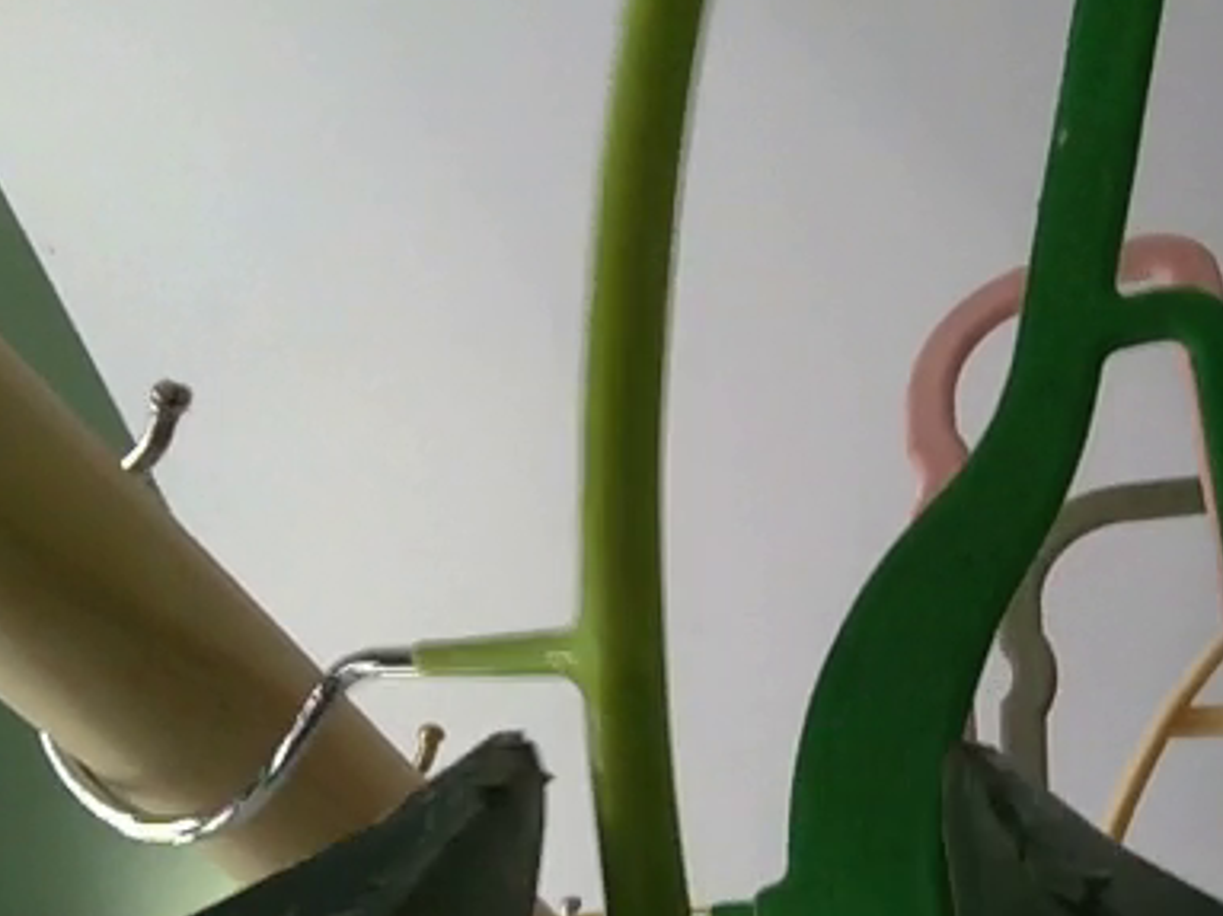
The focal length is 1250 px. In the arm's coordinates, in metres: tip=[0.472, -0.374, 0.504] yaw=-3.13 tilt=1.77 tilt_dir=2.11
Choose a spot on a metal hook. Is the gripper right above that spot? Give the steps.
Metal hook: at (100, 793)
Where the gripper would land: (745, 760)
Gap right in the picture: about -0.023 m
Gap up in the picture: about 0.005 m (as if seen from straight overhead; perspective puts the point's pixel below the landing spot)
Picture right, in the arm's axes = (cos(yaw), sin(yaw)) = (cos(-3.13), sin(-3.13)) = (-1.000, -0.012)
Picture up, in the arm's axes = (-sin(yaw), cos(yaw)) = (0.012, -1.000)
Move = gap right * picture right + gap up * picture up = -0.023 * (-1.000, -0.012) + 0.005 * (0.012, -1.000) = (0.023, -0.005) m
Target = tip + move = (0.472, -0.374) + (0.023, -0.005) = (0.495, -0.379) m
Distance to move = sqrt(0.023^2 + (-0.005)^2) = 0.024 m
Lined up (within 0.02 m)? 0.024 >= 0.02, so no
